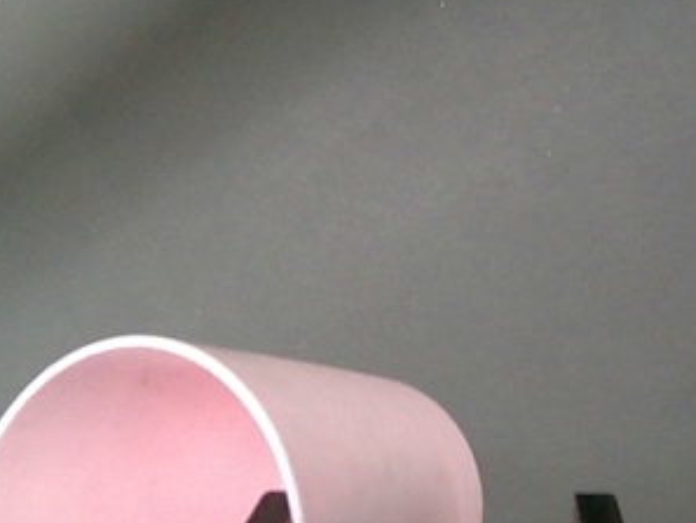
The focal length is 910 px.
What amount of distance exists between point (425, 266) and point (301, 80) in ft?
0.462

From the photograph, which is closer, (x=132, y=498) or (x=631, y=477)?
(x=132, y=498)

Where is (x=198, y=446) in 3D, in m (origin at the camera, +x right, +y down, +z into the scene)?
(-0.034, 0.043, 0.221)

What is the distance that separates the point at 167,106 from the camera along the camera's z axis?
0.633 meters

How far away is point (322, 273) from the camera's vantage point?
1.950 ft

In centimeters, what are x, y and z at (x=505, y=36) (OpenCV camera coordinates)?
(8.9, -12.8, 50.5)

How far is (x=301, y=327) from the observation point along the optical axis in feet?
2.002

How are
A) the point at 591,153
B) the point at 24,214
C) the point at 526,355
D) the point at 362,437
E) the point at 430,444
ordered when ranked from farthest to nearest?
the point at 24,214
the point at 526,355
the point at 591,153
the point at 430,444
the point at 362,437

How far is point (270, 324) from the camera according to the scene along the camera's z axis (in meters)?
0.622

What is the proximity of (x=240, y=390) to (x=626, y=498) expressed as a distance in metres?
0.417

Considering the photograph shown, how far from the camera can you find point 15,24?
2.258ft

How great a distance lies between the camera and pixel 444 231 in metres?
0.545

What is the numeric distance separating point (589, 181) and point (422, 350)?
151 mm

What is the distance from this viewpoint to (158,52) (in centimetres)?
62.9

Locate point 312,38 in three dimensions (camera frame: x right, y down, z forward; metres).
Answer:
(-0.020, -0.138, 0.568)

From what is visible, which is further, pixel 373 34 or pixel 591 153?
pixel 373 34

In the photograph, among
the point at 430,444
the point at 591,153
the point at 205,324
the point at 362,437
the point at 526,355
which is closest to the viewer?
the point at 362,437

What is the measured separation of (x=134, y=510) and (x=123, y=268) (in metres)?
0.485

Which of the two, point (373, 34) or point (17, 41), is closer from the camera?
point (373, 34)

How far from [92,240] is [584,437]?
38.0 cm

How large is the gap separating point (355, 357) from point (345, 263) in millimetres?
62

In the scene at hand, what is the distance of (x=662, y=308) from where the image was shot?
48.6 cm

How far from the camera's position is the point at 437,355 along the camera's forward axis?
0.563m
